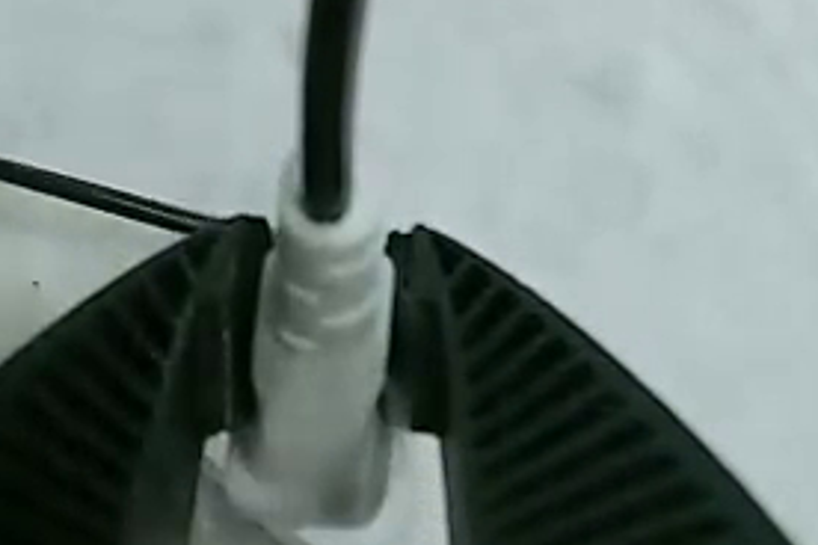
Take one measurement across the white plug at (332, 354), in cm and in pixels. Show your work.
Physical span ~ 1.3 cm
Edge pixels: (256, 337), (386, 366)
Apparent span = sqrt((386 - 256)**2 + (366 - 337)**2) = 133 px
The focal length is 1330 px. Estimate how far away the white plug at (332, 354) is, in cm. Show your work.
Depth = focal length * physical span / apparent span = 1330 * 1.3 / 133 = 13.0 cm
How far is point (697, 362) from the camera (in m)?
0.193
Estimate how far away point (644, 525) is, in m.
0.093
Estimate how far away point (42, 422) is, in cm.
10.1
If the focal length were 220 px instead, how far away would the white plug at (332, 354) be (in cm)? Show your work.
Depth = focal length * physical span / apparent span = 220 * 1.3 / 133 = 2.2 cm
